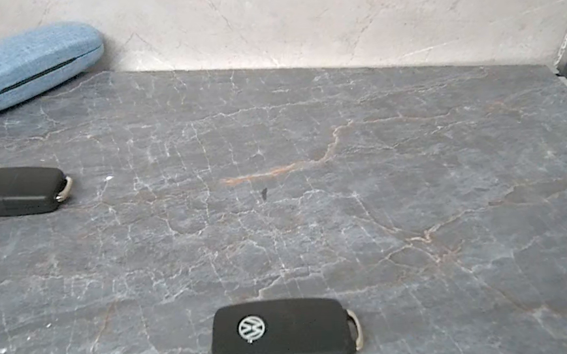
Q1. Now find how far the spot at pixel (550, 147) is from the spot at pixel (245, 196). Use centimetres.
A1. They're about 22.9 centimetres apart.

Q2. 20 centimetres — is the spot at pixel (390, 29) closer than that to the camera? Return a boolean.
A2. False

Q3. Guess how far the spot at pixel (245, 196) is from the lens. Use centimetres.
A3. Close to 29.0 centimetres.

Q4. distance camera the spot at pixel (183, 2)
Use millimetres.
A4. The spot at pixel (183, 2) sits about 439 millimetres away.

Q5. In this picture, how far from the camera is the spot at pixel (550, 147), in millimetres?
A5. Maybe 338 millimetres.

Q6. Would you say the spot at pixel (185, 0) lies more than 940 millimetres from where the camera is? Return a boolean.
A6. False

